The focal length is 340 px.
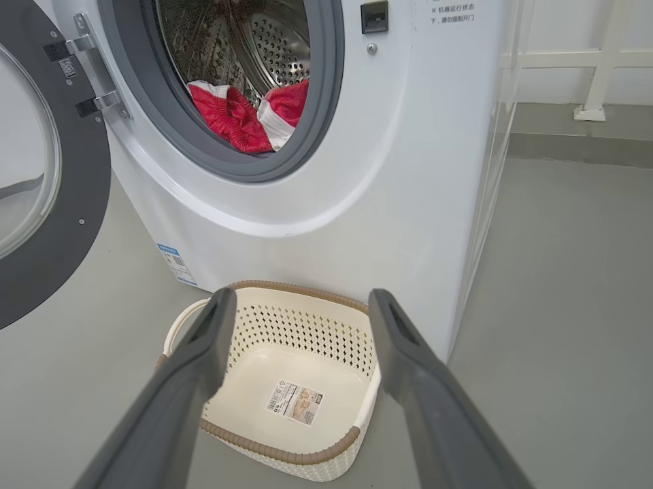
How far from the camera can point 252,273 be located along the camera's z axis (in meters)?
0.562

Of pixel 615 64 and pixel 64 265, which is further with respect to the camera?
pixel 615 64

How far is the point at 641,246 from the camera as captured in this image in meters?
0.660

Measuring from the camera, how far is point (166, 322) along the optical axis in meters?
0.661

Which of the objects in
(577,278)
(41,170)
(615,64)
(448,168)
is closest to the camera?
(448,168)

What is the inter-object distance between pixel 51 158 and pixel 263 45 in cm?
39.0

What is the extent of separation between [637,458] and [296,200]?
50.0 centimetres

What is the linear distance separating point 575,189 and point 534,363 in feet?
1.703

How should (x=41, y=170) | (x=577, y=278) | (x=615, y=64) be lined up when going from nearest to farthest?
(x=41, y=170), (x=577, y=278), (x=615, y=64)

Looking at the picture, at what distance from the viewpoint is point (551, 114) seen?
951 mm

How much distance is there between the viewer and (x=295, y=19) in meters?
0.556

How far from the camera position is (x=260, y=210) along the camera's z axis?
477mm

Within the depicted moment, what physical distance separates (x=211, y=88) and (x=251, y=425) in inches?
19.77

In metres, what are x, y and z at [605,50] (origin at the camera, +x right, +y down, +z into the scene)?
(0.660, -0.462, 0.833)

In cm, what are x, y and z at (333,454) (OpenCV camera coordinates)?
(0.6, 19.2, 30.5)

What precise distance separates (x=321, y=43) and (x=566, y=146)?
2.797 feet

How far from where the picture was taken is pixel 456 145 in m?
0.285

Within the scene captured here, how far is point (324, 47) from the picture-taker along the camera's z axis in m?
0.294

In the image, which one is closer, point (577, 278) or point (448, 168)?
point (448, 168)

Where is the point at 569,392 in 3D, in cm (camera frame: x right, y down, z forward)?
(32.2, 19.8, 47.0)

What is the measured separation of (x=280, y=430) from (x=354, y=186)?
1.147 feet

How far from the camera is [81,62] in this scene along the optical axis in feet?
1.350

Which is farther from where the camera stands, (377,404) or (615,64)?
(615,64)
